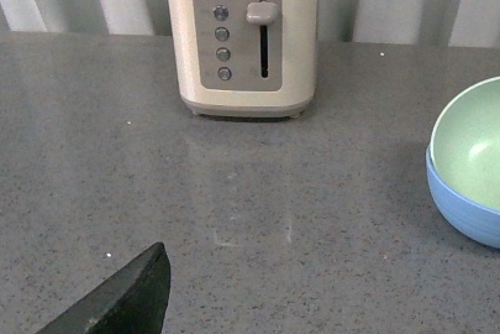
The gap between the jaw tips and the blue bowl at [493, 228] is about 27 centimetres.
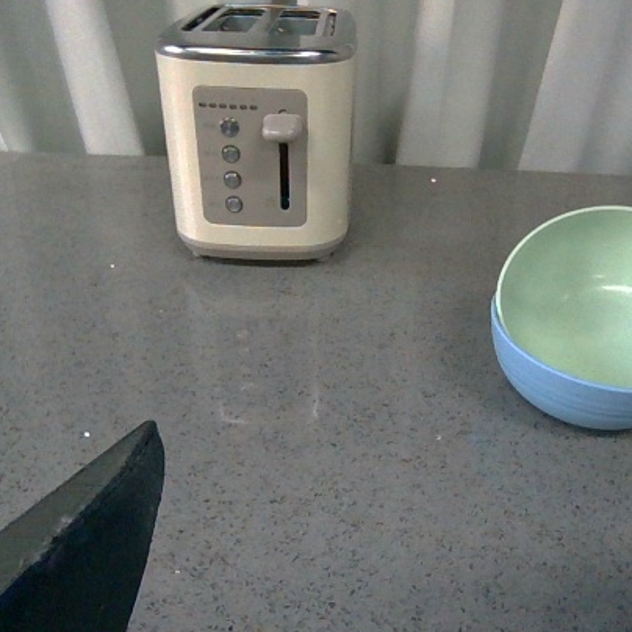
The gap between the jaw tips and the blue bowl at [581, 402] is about 27 centimetres.
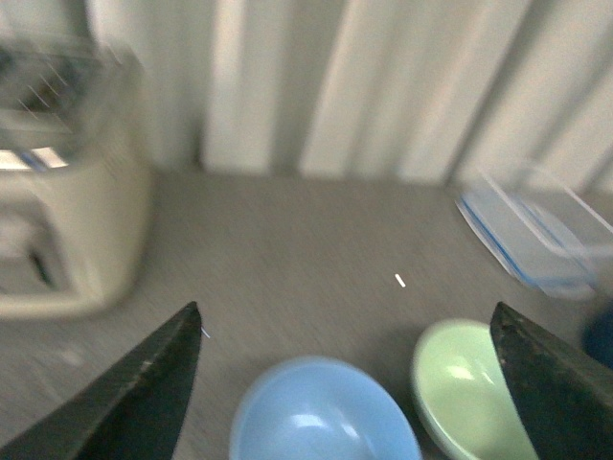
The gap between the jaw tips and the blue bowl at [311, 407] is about 23 centimetres.
